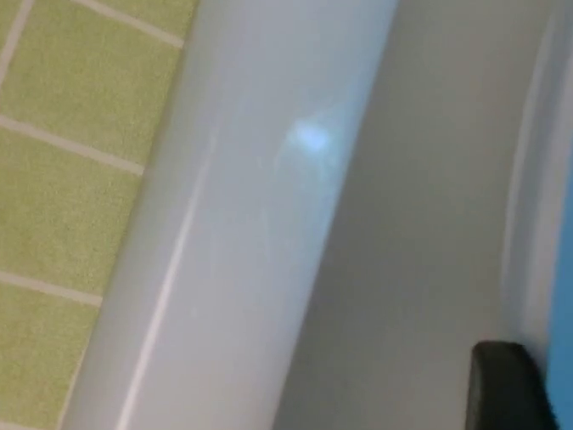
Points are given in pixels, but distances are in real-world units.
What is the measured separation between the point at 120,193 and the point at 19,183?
0.03 meters

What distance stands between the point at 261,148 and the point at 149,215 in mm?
15

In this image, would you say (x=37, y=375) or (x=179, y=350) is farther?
(x=37, y=375)

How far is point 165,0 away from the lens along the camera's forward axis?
0.23 m

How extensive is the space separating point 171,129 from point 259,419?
3.5cm

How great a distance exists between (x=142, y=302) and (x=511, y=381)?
4.9 cm

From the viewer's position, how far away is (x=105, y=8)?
220mm

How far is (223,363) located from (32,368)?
15.2cm

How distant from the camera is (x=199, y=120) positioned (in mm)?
86

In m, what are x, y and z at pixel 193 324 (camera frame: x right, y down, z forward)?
(-0.010, 0.012, 0.085)

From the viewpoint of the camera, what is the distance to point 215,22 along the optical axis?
8.8cm

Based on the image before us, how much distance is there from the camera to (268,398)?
89 millimetres

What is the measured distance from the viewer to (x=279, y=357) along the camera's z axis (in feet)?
0.29

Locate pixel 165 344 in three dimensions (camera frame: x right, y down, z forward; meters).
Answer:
(-0.013, 0.014, 0.084)

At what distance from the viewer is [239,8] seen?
0.283ft

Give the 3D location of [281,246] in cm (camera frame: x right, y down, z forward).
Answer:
(-0.1, 0.4, 8.8)

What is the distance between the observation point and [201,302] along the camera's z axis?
8.5cm

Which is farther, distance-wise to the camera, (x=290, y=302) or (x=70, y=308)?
(x=70, y=308)

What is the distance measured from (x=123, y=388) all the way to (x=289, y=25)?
44mm

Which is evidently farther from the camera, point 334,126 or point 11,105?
point 11,105

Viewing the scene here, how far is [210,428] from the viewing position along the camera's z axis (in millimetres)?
86
